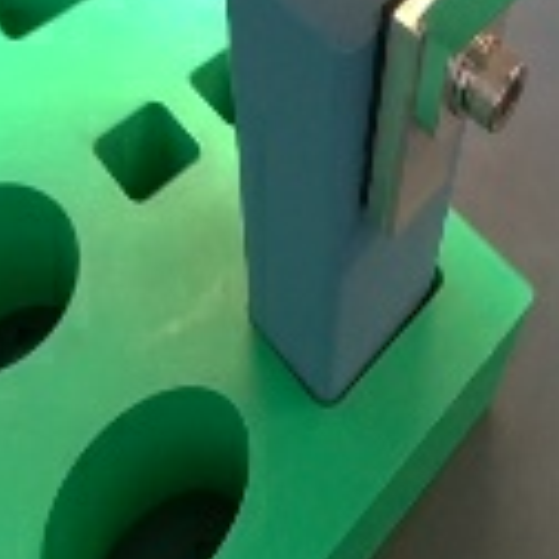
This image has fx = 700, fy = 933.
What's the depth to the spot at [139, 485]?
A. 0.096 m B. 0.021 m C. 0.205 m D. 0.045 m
C
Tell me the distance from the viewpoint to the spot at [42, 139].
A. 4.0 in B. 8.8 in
B
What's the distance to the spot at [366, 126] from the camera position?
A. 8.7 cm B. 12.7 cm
B
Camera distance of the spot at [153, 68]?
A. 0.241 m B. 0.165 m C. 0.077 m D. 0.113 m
A
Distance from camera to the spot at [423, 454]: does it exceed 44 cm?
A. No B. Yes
A
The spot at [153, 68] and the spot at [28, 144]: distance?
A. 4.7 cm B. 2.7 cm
A
